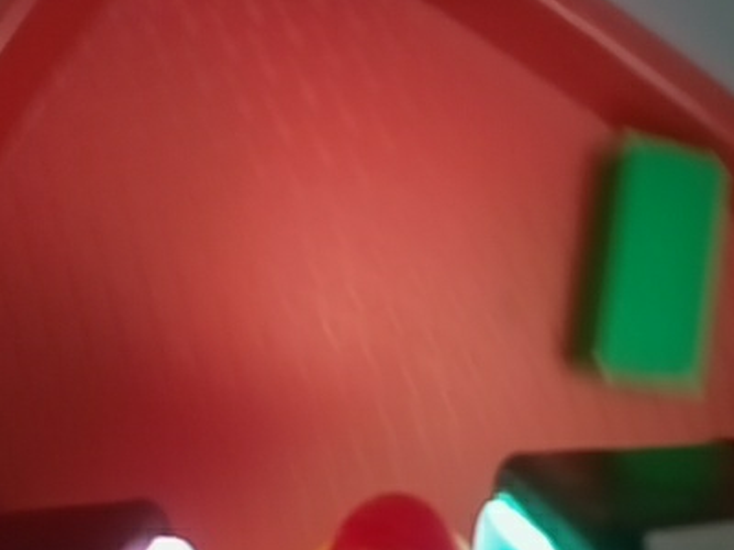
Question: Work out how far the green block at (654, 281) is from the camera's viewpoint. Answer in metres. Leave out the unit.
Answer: 0.145

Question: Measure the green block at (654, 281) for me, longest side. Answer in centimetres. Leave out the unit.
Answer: 6.0

